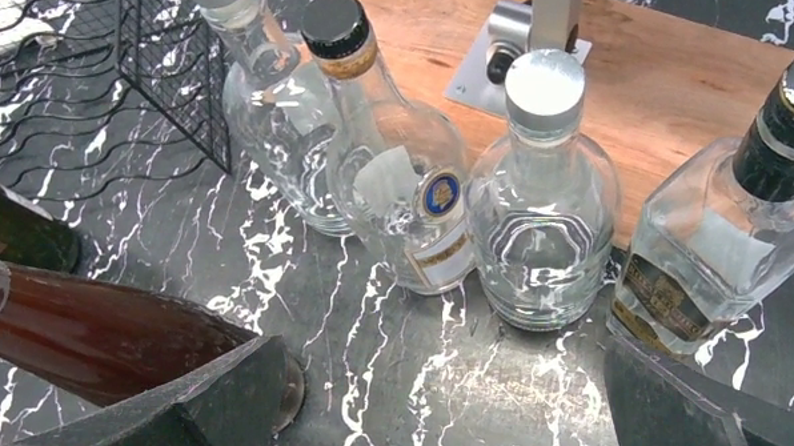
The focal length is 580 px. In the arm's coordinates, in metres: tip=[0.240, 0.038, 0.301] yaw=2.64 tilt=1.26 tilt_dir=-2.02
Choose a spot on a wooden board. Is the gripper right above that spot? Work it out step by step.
Wooden board: at (684, 77)
Spot straight below the gripper: (504, 444)
Gap right in the image ≈ 0.166 m
Gap up in the image ≈ 0.294 m
Image right, in the arm's axes = (cos(yaw), sin(yaw)) = (cos(2.64), sin(2.64)) = (-0.877, 0.481)
Image up, in the arm's axes = (-sin(yaw), cos(yaw)) = (-0.481, -0.877)
Move = gap right * image right + gap up * image up = 0.166 * (-0.877, 0.481) + 0.294 * (-0.481, -0.877) = (-0.287, -0.178) m
Target = tip + move = (0.240, 0.038) + (-0.287, -0.178) = (-0.047, -0.140) m
Distance to move = sqrt((-0.287)^2 + (-0.178)^2) = 0.338 m
Lined up (within 0.02 m)? 0.338 >= 0.02, so no
